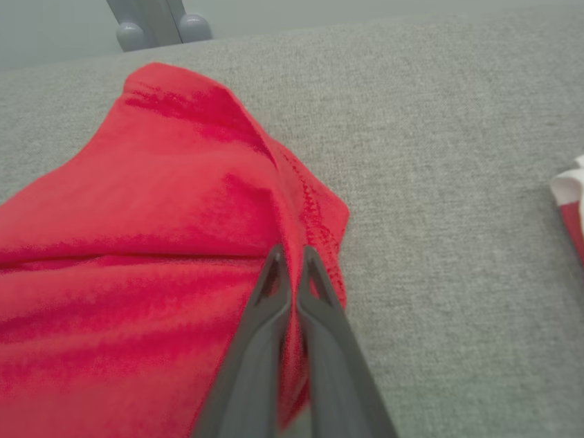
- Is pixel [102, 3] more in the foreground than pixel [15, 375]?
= nope
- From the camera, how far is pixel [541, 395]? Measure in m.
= 0.09
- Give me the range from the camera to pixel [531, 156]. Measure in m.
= 0.14
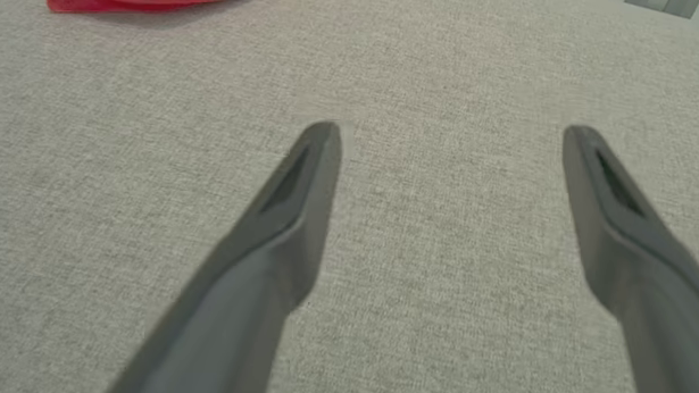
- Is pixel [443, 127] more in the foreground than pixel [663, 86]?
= yep
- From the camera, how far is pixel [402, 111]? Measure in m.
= 0.27
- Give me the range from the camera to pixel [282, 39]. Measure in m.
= 0.31
